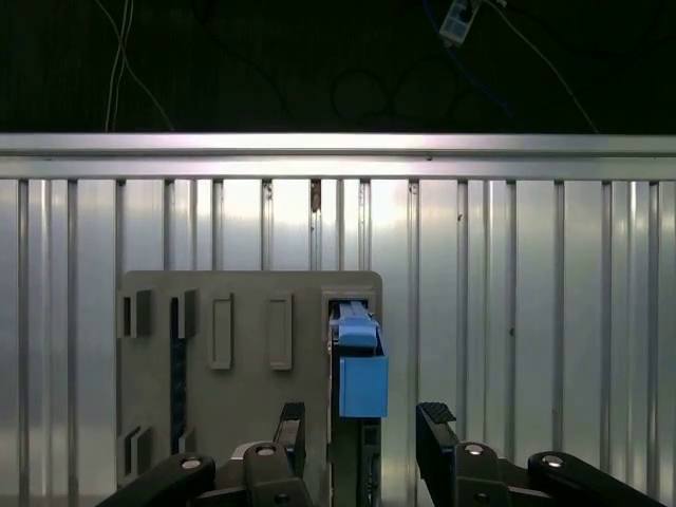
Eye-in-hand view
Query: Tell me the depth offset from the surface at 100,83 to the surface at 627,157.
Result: -828 mm
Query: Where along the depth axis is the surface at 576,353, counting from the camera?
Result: 344 mm
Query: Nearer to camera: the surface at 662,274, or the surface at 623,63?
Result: the surface at 662,274
